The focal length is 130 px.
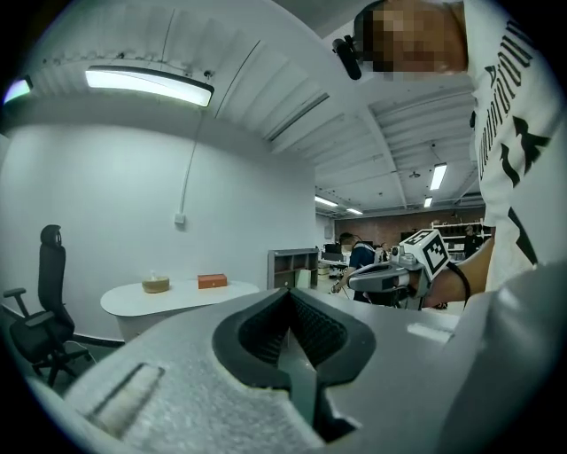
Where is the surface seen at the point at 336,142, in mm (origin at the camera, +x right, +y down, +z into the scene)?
(752, -1238, 1739)

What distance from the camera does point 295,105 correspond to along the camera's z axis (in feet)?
3.811

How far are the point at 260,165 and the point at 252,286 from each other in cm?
144.2

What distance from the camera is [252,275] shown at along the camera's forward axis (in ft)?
4.925

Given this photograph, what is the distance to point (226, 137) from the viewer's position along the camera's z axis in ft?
4.420

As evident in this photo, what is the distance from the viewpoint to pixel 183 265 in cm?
105.0

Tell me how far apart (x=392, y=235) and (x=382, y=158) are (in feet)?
12.431

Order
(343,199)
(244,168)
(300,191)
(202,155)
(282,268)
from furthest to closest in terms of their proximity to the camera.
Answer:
(343,199) > (300,191) > (282,268) > (244,168) > (202,155)

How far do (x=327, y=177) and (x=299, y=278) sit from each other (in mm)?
2298

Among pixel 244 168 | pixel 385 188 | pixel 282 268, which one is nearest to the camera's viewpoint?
pixel 244 168

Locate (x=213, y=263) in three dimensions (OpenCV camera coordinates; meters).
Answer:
(-0.731, 0.395, 1.235)

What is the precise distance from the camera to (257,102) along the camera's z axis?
112.0cm

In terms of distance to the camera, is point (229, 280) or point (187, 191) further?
point (229, 280)

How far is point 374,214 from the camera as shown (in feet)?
15.696

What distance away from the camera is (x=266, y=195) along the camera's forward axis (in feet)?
5.523

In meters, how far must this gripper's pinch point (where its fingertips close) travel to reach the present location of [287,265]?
1.768

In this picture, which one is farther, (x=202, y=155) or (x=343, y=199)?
(x=343, y=199)

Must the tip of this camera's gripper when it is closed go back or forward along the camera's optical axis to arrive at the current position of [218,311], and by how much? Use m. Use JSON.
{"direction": "back", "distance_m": 0.042}

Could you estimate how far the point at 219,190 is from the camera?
130.7cm

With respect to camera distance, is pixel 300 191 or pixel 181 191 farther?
pixel 300 191

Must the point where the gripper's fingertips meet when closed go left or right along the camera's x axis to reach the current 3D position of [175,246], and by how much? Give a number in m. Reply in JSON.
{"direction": "left", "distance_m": 1.019}

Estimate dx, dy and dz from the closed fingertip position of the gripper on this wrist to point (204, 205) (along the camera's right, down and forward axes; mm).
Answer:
(-823, -252, 1096)

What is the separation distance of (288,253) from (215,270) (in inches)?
35.99

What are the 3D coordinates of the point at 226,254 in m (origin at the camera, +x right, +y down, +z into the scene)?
(-0.629, 0.316, 1.326)

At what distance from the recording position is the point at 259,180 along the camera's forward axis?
1626 mm

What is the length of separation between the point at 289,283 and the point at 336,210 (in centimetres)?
363.5

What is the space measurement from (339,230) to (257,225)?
474.1 centimetres
